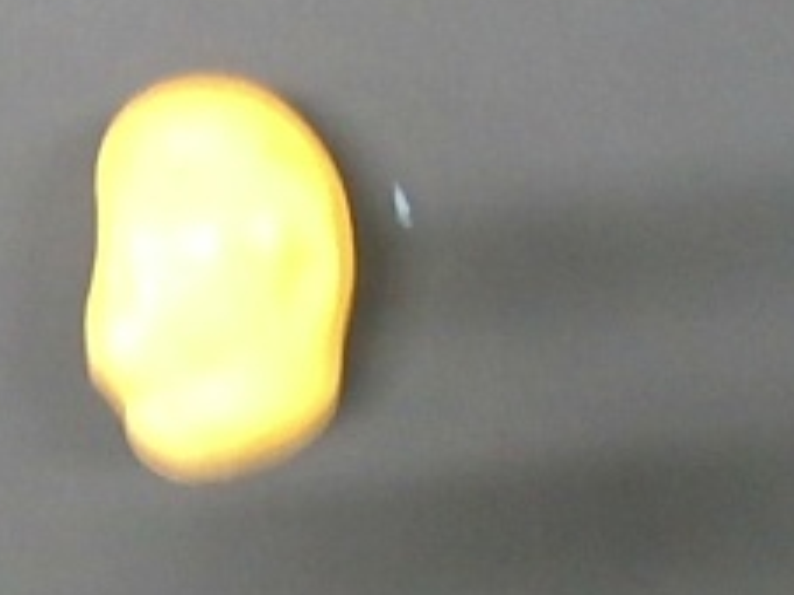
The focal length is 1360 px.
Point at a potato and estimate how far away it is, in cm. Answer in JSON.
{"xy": [218, 323], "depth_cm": 31.5}
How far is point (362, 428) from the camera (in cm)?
37.3
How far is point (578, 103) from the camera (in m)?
0.350
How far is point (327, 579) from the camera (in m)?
0.384
